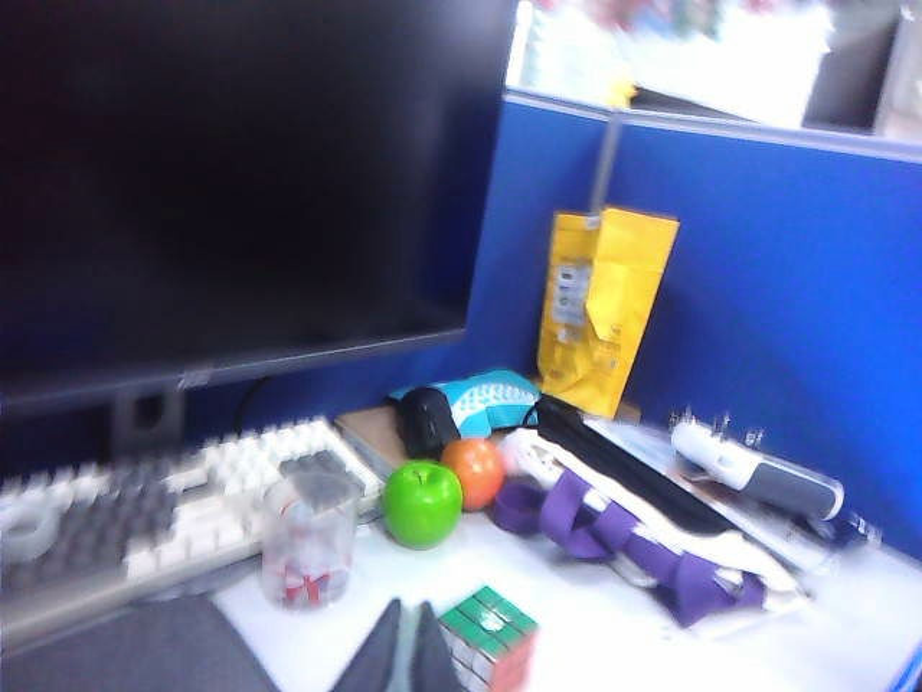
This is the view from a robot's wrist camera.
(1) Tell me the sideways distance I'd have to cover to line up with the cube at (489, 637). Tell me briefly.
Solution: Looks like 0.7 inches to the right.
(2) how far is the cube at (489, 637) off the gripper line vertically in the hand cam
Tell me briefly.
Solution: Roughly 12.8 inches down.
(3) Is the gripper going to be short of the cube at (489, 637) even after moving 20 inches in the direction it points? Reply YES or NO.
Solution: NO
